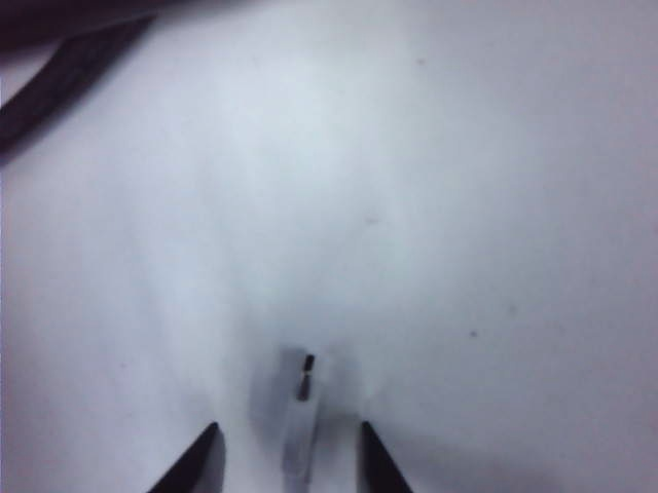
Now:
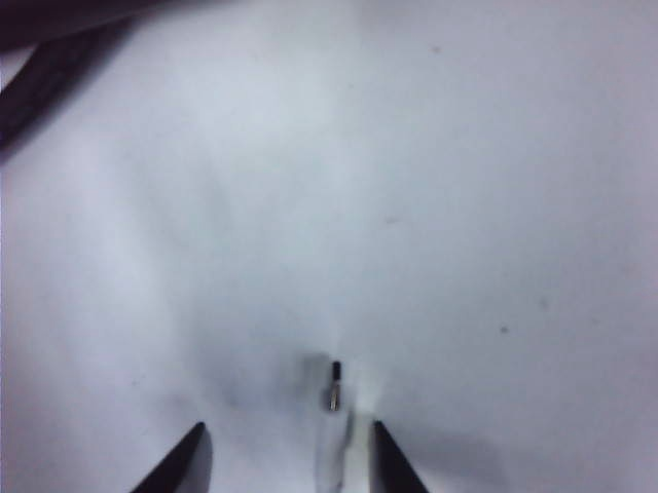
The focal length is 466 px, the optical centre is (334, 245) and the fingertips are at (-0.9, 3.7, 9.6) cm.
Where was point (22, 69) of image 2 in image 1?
[46, 65]
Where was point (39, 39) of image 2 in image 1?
[63, 35]
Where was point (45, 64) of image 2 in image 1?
[68, 61]
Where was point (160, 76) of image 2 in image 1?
[168, 77]
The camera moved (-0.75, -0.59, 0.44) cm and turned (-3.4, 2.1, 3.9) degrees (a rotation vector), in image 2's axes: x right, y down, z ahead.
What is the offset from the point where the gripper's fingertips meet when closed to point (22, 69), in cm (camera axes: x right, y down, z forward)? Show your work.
In image 1: (46, 65)
Lens distortion: small
Corrected for the turn = (46, 65) rotated by (3.4, -2.1, -3.9) degrees = (1, 49)
Parallax in x = 1 − 22 = -21 px
Pixels from centre = 1 − 334 = -333 px
Depth = (focal length × move right − pixels from centre × move ahead) ÷ parallax = (466 × (-0.75) − (-333) × 0.44) ÷ (-21) = (-349.5 − (-146.52)) ÷ (-21) = -202.98 ÷ (-21) = 9.7 cm
Right of the camera = (x − centre x) × depth ÷ focal length = (22 − 334) × 9.7 ÷ 466 = -6.5 cm
Down from the camera = (y − centre y) × depth ÷ focal length = (69 − 245) × 9.7 ÷ 466 = -3.7 cm
Offset = (right, down, depth) − fingertips = (-6.5, -3.7, 9.7) − (-0.9, 3.7, 9.6) = (-5.6, -7.4, 0.1) cm
Between the fingers? no
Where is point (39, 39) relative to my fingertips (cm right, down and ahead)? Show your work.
In image 1: (63, 35)
Lens distortion: small
Corrected for the turn = (63, 35) rotated by (3.4, -2.1, -3.9) degrees = (16, 16)
Parallax in x = 16 − 39 = -23 px
Pixels from centre = 16 − 334 = -318 px
Depth = (focal length × move right − pixels from centre × move ahead) ÷ parallax = (466 × (-0.75) − (-318) × 0.44) ÷ (-23) = (-349.5 − (-139.92)) ÷ (-23) = -209.58 ÷ (-23) = 9.1 cm
Right of the camera = (x − centre x) × depth ÷ focal length = (39 − 334) × 9.1 ÷ 466 = -5.8 cm
Down from the camera = (y − centre y) × depth ÷ focal length = (39 − 245) × 9.1 ÷ 466 = -4.0 cm
Offset = (right, down, depth) − fingertips = (-5.8, -4.0, 9.1) − (-0.9, 3.7, 9.6) = (-4.9, -7.7, -0.5) cm
Between the fingers? no
